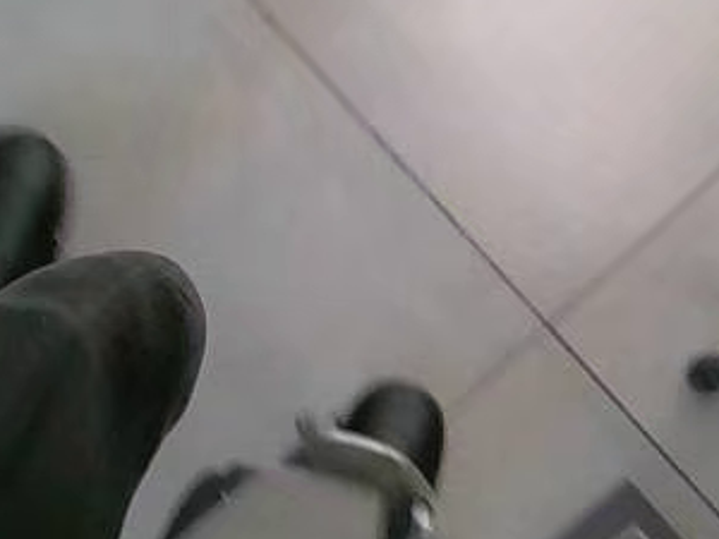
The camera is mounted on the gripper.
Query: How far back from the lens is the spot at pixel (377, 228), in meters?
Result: about 0.618 m
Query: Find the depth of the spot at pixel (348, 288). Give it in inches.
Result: about 24.5 in
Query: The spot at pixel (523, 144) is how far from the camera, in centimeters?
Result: about 60.7 cm
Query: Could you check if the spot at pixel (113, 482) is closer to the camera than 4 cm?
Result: no
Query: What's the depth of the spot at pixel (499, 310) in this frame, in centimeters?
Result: about 61.5 cm
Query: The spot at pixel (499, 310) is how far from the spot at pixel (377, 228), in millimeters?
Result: about 93 mm
